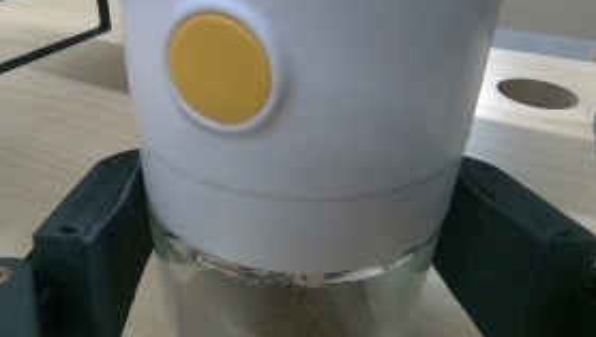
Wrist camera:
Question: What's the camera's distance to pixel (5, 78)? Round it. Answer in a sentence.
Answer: The depth is 40 cm.

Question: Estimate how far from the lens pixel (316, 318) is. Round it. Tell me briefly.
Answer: Depth: 8 cm.

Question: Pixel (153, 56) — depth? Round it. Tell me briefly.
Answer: Estimated at 6 cm.

